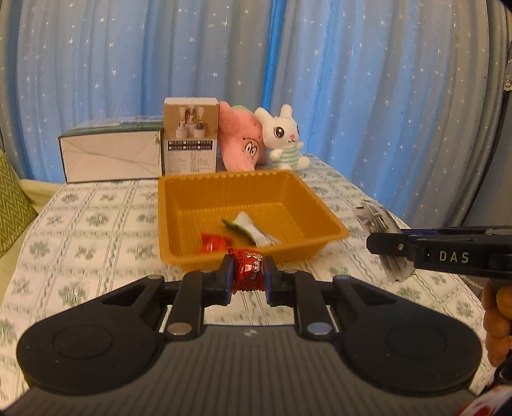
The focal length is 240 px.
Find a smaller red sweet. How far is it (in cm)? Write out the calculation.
Location: (214, 243)
Edge pixels: (202, 243), (229, 246)
Apparent size = √((229 − 202)² + (246 − 243)²) = 27 px
Actual size ≈ 4.2 cm
Distance from the camera = focal length × actual size / apparent size = 240 × 4.2 / 27 = 37.3 cm
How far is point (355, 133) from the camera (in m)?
0.862
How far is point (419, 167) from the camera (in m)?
0.941
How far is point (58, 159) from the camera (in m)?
0.853
